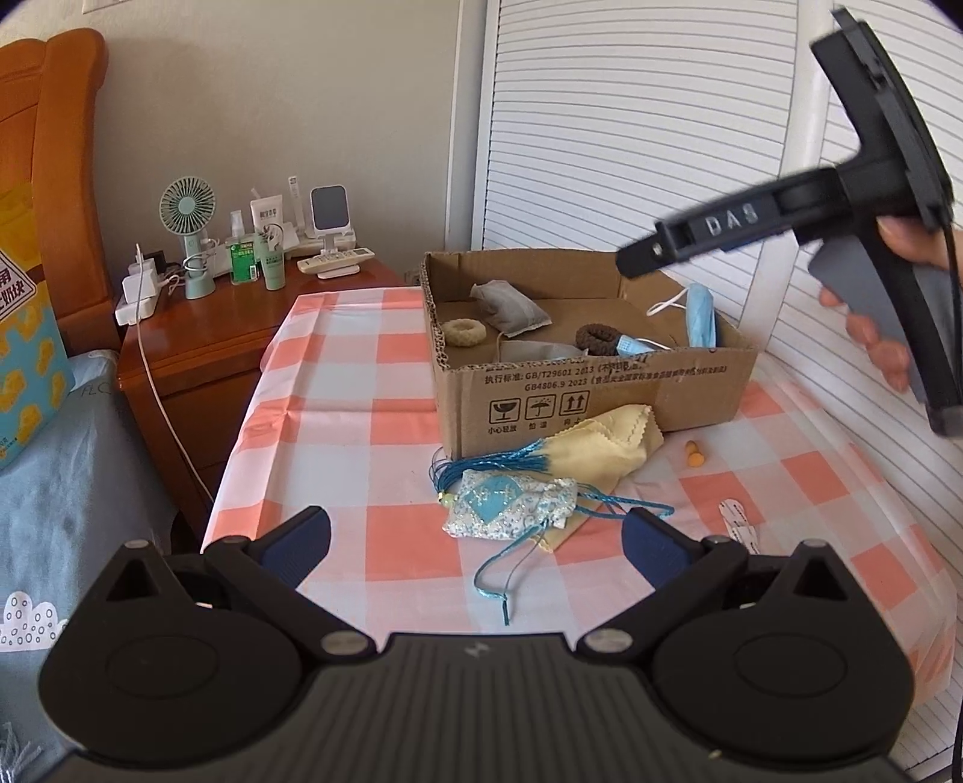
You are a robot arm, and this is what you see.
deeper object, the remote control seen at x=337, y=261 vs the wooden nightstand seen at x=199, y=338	The remote control
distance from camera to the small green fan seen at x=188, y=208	58 centimeters
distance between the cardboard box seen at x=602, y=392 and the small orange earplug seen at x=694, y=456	10 centimeters
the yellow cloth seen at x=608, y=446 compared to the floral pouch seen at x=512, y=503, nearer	The floral pouch
